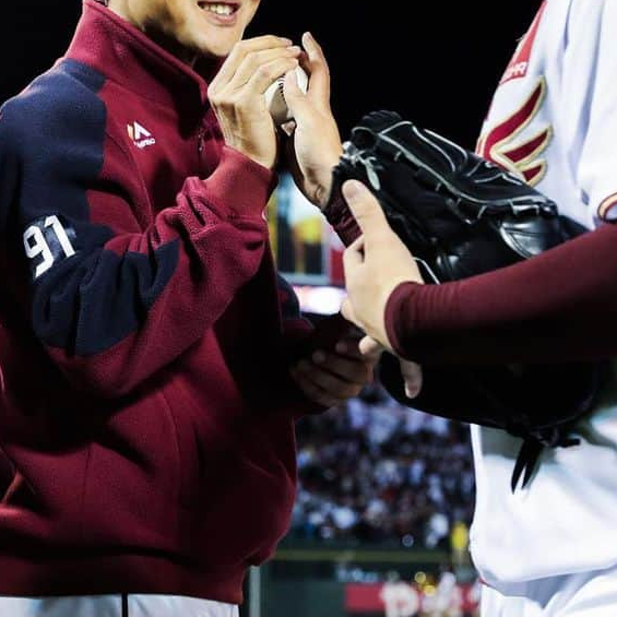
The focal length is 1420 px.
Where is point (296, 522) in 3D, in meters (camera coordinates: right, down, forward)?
(-0.19, 3.43, 23.00)

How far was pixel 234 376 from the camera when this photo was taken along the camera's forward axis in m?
2.64

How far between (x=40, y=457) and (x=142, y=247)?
41cm

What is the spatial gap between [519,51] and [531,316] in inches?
18.7

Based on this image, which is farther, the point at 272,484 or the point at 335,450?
the point at 335,450

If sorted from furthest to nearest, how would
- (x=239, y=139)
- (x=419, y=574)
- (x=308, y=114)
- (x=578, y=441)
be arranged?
(x=419, y=574), (x=239, y=139), (x=308, y=114), (x=578, y=441)

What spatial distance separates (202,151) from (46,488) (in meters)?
0.74

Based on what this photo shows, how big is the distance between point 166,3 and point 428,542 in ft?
71.3

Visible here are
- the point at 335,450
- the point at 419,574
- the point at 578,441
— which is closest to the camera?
the point at 578,441

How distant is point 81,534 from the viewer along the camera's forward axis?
95.8 inches

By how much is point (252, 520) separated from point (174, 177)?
25.7 inches

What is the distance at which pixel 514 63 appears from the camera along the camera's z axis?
1763 millimetres

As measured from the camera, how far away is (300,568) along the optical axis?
2111 cm

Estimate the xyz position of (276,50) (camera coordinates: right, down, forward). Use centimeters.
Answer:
(-5, -44, 240)

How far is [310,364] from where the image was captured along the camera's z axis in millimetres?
2655

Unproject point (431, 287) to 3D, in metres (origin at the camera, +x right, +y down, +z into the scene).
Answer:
(0.14, -0.02, 1.56)

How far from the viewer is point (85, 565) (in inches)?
96.6

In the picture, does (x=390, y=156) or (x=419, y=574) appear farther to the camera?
(x=419, y=574)

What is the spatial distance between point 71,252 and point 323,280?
1973 centimetres

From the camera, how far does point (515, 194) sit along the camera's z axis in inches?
63.7

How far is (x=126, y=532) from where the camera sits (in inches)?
95.8

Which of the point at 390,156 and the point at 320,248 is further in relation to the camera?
the point at 320,248

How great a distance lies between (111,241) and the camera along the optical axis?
233 cm
